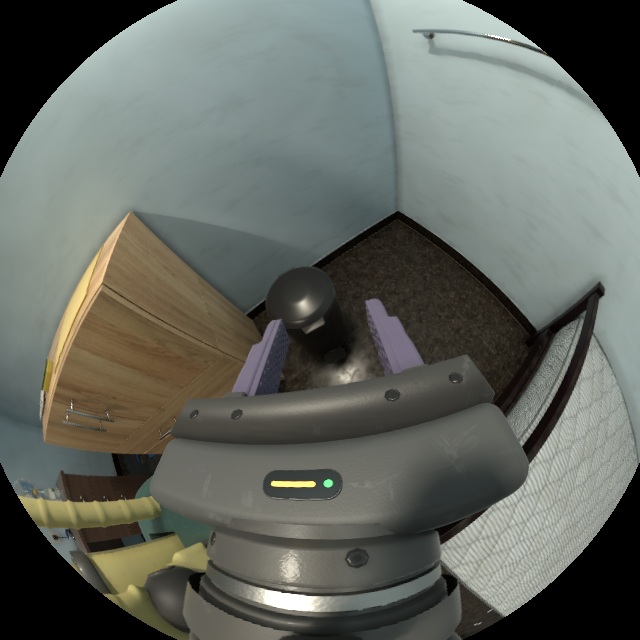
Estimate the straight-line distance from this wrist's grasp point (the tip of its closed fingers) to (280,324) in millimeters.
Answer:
32

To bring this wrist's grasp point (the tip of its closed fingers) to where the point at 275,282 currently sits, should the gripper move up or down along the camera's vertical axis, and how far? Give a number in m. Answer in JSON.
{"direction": "up", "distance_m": 0.137}

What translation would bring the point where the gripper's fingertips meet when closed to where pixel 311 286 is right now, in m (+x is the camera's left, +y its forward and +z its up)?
(0.032, 0.529, 0.110)

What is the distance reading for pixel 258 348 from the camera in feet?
0.398

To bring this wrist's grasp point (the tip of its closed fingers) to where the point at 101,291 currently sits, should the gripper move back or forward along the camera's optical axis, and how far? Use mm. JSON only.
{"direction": "forward", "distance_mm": 63}

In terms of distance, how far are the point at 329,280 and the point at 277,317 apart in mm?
213

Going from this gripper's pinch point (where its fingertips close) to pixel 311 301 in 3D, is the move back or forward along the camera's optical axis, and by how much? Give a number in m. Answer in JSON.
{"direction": "forward", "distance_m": 0.510}

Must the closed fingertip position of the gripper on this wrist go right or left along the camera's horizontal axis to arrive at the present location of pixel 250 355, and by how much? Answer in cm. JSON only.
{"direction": "left", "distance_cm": 4.4}

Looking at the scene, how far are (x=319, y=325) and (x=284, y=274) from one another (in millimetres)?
243

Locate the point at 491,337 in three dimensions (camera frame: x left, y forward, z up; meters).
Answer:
(-0.837, 0.790, -0.085)

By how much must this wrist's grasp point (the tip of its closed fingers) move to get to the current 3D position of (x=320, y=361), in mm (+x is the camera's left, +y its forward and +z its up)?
(2, 820, -193)

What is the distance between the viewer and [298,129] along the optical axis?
0.533 meters

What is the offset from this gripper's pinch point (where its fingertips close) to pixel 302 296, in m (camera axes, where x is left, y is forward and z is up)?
(0.060, 0.518, 0.076)

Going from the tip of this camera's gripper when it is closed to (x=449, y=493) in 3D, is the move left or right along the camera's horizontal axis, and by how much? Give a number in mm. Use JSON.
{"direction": "right", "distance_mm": 22}

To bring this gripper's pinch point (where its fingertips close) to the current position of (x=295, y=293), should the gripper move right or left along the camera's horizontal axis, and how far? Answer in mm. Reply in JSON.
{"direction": "left", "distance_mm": 84}

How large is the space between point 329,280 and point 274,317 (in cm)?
22.2

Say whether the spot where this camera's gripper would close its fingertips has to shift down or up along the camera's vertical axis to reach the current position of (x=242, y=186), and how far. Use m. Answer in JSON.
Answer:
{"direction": "up", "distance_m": 0.474}

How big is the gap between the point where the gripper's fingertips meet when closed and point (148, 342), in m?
0.431

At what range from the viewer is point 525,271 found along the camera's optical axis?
593 millimetres

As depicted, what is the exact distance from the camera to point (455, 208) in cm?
76.7
